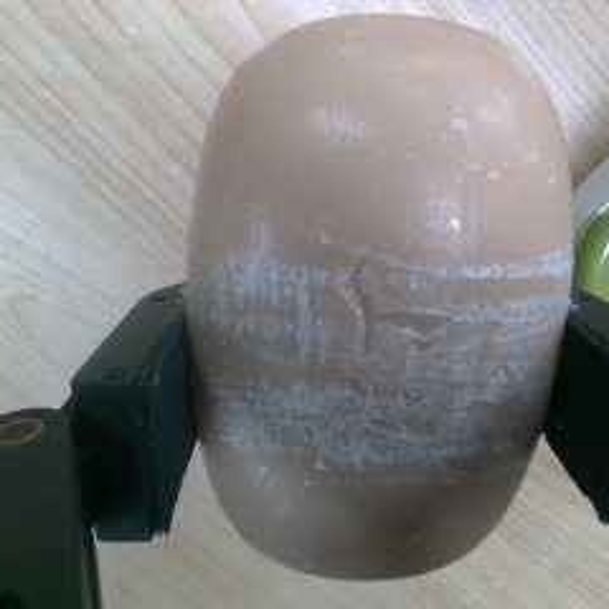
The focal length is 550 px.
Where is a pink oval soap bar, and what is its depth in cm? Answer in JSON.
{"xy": [381, 227], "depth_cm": 6.9}
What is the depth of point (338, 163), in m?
0.068
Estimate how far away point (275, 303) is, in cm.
7.3
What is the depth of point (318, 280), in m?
0.071
